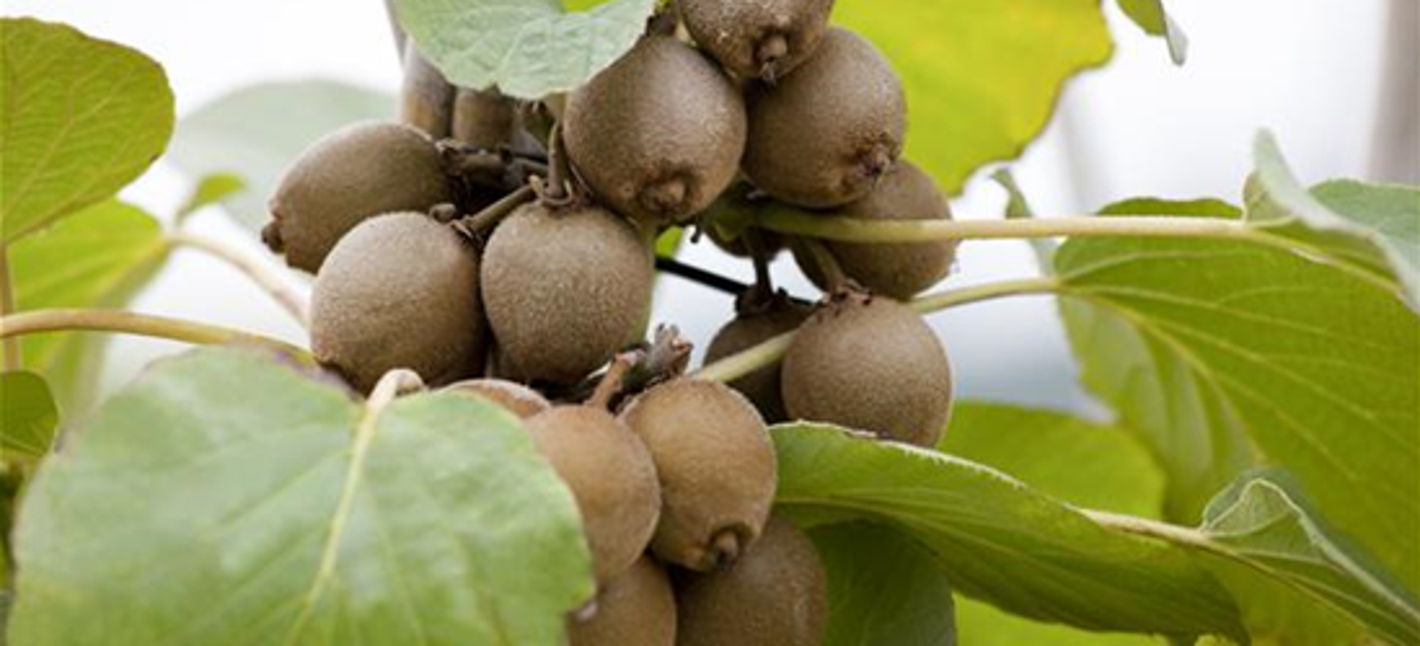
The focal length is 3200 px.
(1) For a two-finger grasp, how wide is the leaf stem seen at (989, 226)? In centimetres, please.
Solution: ~0.5 centimetres.
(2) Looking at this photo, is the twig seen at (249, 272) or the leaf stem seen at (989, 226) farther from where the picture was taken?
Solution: The twig.
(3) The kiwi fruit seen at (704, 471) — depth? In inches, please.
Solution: ~35.3 inches.
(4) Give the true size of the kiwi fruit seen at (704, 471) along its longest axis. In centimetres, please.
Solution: ~5.3 centimetres.
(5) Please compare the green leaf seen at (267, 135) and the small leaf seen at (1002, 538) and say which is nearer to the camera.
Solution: The small leaf.
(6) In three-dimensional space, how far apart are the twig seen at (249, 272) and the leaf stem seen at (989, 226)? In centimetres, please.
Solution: ~32.6 centimetres.
